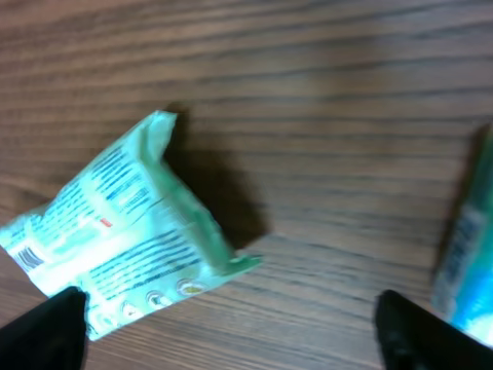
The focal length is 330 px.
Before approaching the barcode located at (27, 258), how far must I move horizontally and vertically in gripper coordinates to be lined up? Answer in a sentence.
The in-plane displacement from the gripper axis to the barcode located at (27, 258) amounts to 0.104 m to the left and 0.030 m down.
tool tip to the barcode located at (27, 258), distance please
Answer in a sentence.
Measured at the fingertips, my distance to the barcode located at (27, 258) is 0.124 m.
